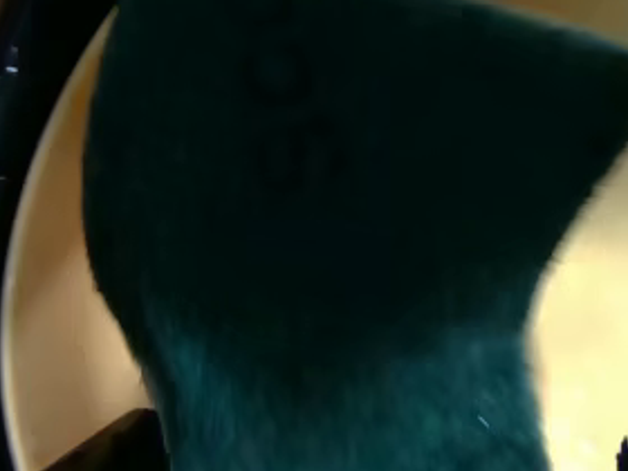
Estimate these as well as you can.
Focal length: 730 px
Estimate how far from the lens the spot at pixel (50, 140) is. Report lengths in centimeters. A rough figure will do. The camera is 12 cm from the spot at pixel (50, 140).
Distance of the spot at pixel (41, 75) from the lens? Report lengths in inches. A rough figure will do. That's 5 in.
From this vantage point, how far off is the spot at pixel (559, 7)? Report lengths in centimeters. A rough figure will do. That's 12 cm.
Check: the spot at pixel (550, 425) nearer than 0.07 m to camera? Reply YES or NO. NO.
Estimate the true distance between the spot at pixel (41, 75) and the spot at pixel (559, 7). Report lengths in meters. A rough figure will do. It's about 0.09 m.
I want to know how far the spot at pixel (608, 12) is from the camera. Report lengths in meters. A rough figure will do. Approximately 0.12 m.
